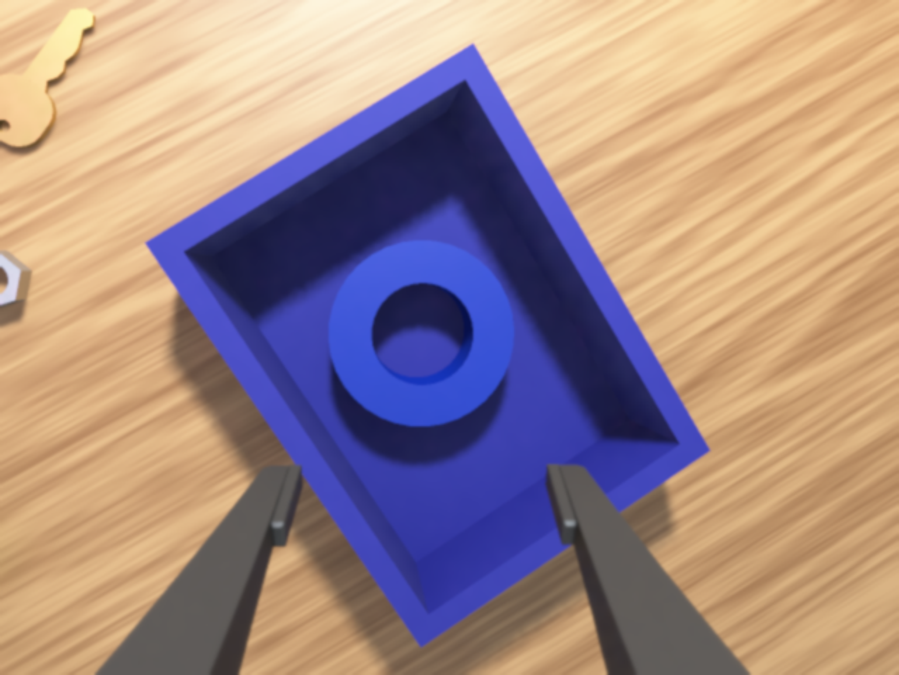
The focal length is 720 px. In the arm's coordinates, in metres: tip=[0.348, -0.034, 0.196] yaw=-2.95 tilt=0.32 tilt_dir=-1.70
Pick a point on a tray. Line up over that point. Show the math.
Tray: at (552, 397)
Where the gripper would land: (389, 384)
Gap right in the picture: about 0.058 m
Gap up in the picture: about -0.008 m
Picture right, in the arm's axes = (cos(yaw), sin(yaw)) = (cos(-2.95), sin(-2.95)) = (-0.982, -0.190)
Picture up, in the arm's axes = (-sin(yaw), cos(yaw)) = (0.190, -0.982)
Move = gap right * picture right + gap up * picture up = 0.058 * (-0.982, -0.190) + (-0.008) * (0.190, -0.982) = (-0.058, -0.003) m
New position = tip + move = (0.348, -0.034) + (-0.058, -0.003) = (0.290, -0.037) m
Length of the move = sqrt((-0.058)^2 + (-0.003)^2) = 0.058 m
Already lined up (within 0.02 m)? 0.058 >= 0.02, so no
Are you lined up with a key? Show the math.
Key: at (33, 86)
Where the gripper would land: (389, 384)
Gap right in the picture: about -0.108 m
Gap up in the picture: about 0.090 m
Picture right, in the arm's axes = (cos(yaw), sin(yaw)) = (cos(-2.95), sin(-2.95)) = (-0.982, -0.190)
Picture up, in the arm's axes = (-sin(yaw), cos(yaw)) = (0.190, -0.982)
Move = gap right * picture right + gap up * picture up = -0.108 * (-0.982, -0.190) + 0.090 * (0.190, -0.982) = (0.123, -0.068) m
New position = tip + move = (0.348, -0.034) + (0.123, -0.068) = (0.471, -0.102) m
Length of the move = sqrt(0.123^2 + (-0.068)^2) = 0.141 m
Lined up (within 0.02 m)? 0.141 >= 0.02, so no
